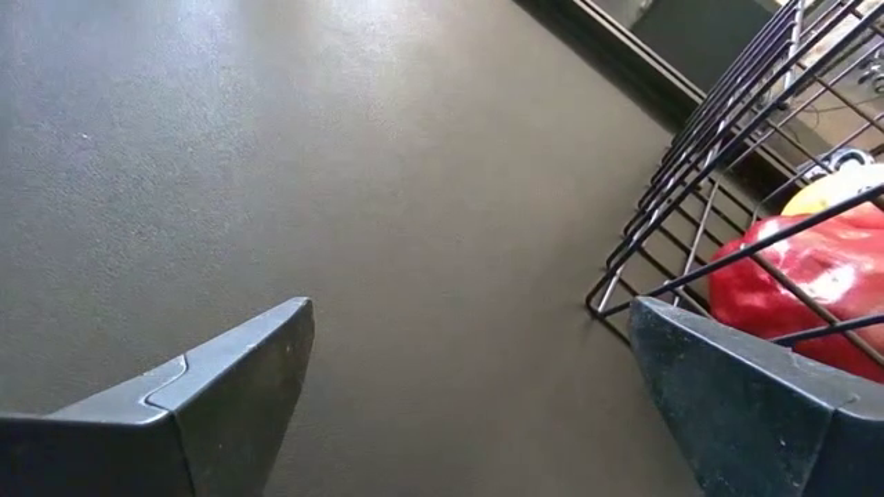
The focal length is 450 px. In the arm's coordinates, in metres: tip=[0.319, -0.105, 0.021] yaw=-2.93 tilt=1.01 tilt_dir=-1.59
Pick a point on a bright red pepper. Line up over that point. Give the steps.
Bright red pepper: pixel (830, 257)
Going straight down, the gripper lands at: (435, 367)
Error right in the image ≈ 0.121 m
Error up in the image ≈ 0.035 m
Image right, in the arm's axes = (cos(yaw), sin(yaw)) = (cos(-2.93), sin(-2.93)) = (-0.978, -0.210)
Image up, in the arm's axes = (-sin(yaw), cos(yaw)) = (0.210, -0.978)
Move = error right × image right + error up × image up = 0.121 × (-0.978, -0.210) + 0.035 × (0.210, -0.978) = (-0.111, -0.060) m
Target = tip + move = (0.319, -0.105) + (-0.111, -0.060) = (0.208, -0.165) m
Distance to move = √((-0.111)² + (-0.060)²) = 0.126 m
Already lined up (within 0.02 m)? 0.126 ≥ 0.02, so no
